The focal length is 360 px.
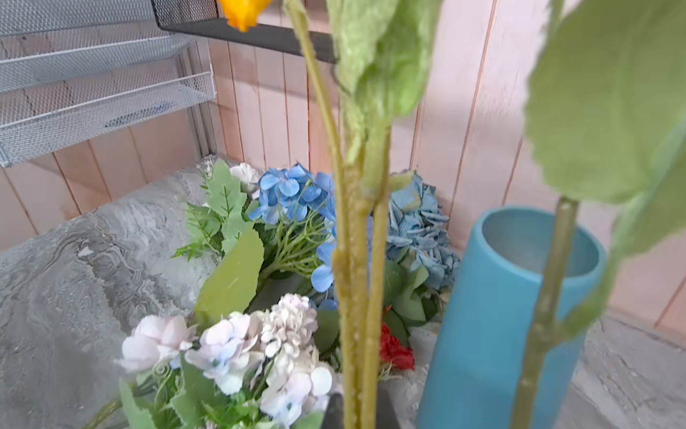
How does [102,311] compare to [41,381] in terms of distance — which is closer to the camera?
[41,381]

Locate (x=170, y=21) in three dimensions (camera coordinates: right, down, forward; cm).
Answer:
(-25.9, -27.4, 54.3)

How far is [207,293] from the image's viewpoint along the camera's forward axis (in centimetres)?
36.2

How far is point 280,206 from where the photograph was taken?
400 mm

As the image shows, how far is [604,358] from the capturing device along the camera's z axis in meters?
0.384

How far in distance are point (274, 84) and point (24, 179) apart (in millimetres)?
425

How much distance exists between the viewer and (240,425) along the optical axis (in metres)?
0.233

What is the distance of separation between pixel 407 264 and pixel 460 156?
0.659 feet

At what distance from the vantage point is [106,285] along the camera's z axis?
47.9 centimetres

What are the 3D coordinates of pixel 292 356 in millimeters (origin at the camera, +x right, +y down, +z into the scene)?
(-35, 92, 249)

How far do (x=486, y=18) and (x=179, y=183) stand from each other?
22.55 inches

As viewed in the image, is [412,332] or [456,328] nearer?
[456,328]

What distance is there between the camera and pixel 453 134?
1.626ft

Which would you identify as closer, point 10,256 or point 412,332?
point 412,332

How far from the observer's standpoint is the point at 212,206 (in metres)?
0.446

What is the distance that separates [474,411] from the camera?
0.234 meters

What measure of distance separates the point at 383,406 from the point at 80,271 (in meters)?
0.554

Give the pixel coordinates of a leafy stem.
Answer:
(537, 337)
